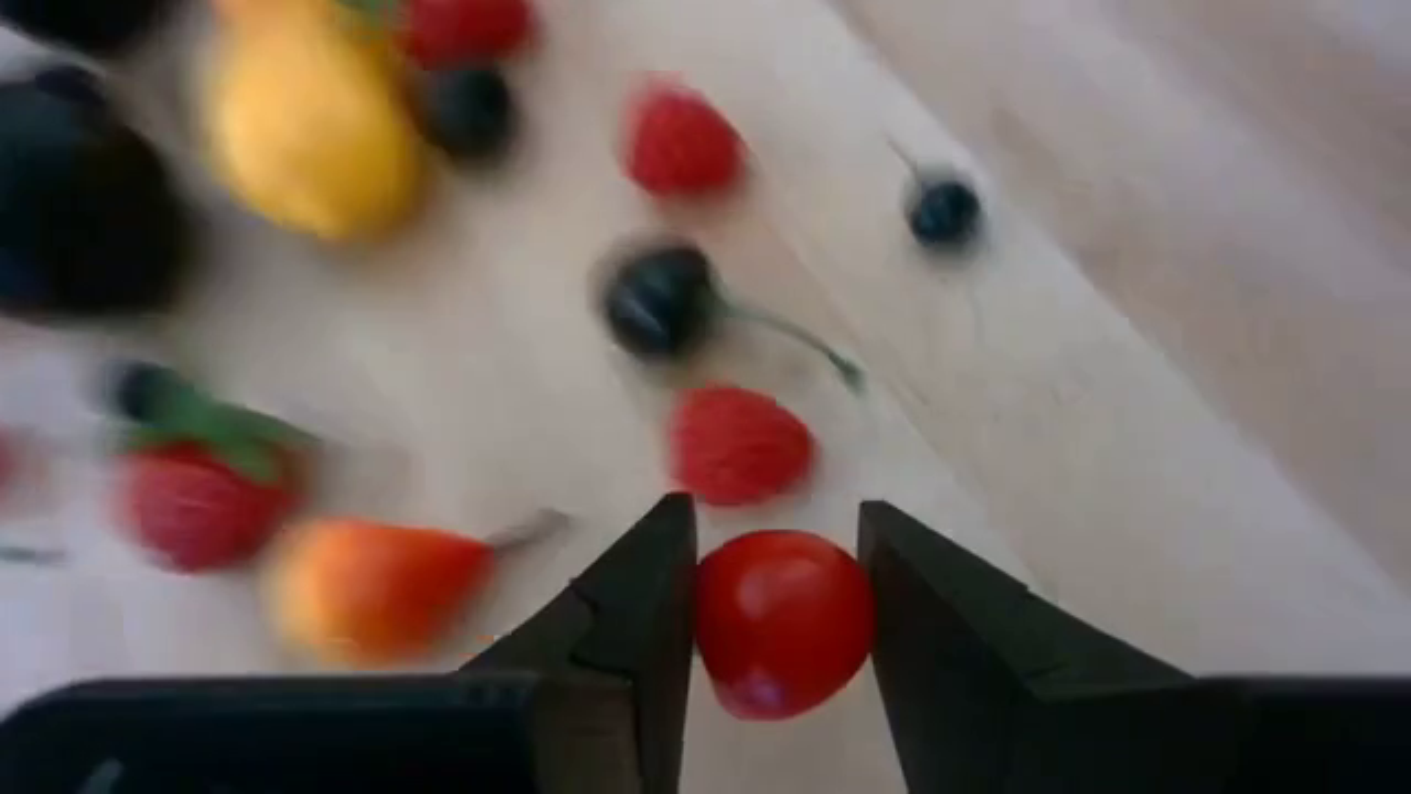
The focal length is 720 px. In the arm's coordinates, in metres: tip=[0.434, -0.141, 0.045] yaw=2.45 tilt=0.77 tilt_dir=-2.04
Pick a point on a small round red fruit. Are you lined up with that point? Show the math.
Small round red fruit: at (783, 625)
Going straight down, the gripper lands at: (777, 528)
Gap right in the image ≈ 0.002 m
Gap up in the image ≈ -0.017 m
Image right, in the arm's axes = (cos(yaw), sin(yaw)) = (cos(2.45), sin(2.45)) = (-0.770, 0.638)
Image up, in the arm's axes = (-sin(yaw), cos(yaw)) = (-0.638, -0.770)
Move = gap right · image right + gap up · image up = 0.002 · (-0.770, 0.638) + (-0.017) · (-0.638, -0.770) = (0.009, 0.014) m
New position = tip + move = (0.434, -0.141) + (0.009, 0.014) = (0.443, -0.127) m
Distance to move = √(0.009² + 0.014²) = 0.017 m
Lined up (within 0.02 m)? 0.017 < 0.02, so yes
